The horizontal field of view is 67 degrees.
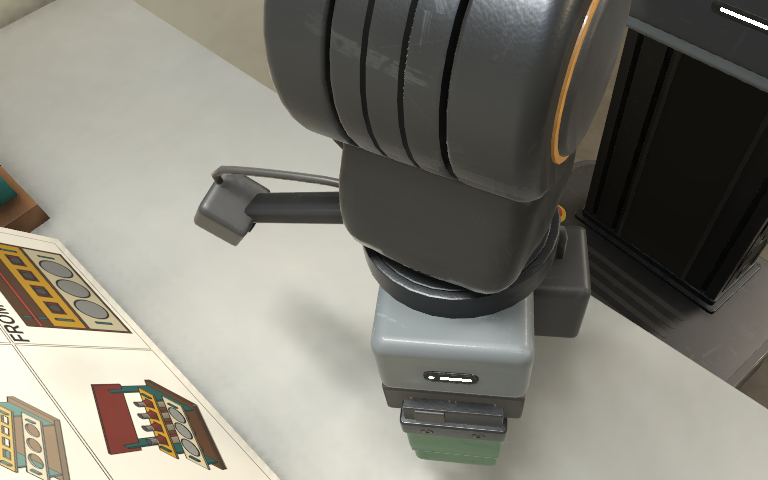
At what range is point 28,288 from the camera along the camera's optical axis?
0.35 m

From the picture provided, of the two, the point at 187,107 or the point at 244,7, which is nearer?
the point at 187,107

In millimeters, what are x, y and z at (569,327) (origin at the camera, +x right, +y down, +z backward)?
(72, 34, -226)

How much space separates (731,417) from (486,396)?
183 millimetres

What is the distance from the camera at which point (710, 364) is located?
86.5cm

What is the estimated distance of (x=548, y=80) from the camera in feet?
0.36

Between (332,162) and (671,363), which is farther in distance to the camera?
(332,162)

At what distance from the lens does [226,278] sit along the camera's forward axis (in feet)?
1.33

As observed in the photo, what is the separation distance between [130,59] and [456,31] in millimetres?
556

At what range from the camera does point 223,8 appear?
85.6 centimetres

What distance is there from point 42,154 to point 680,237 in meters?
0.84

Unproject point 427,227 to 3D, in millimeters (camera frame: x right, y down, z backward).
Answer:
(13, -4, -171)

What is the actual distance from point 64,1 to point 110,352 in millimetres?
518

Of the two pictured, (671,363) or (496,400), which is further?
(671,363)

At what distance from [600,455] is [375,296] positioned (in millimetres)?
161

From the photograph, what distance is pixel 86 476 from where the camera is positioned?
23.7 cm

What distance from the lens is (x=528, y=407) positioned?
328 mm

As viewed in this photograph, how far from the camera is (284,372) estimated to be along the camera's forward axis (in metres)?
0.36

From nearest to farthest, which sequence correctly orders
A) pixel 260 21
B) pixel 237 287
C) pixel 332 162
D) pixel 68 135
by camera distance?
pixel 237 287 < pixel 332 162 < pixel 68 135 < pixel 260 21

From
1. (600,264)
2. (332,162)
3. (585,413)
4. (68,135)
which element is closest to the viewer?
(585,413)

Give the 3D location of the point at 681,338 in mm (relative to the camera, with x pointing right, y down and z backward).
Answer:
(455, 151, -894)

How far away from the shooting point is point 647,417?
1.040 ft

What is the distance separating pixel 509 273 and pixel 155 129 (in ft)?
1.41
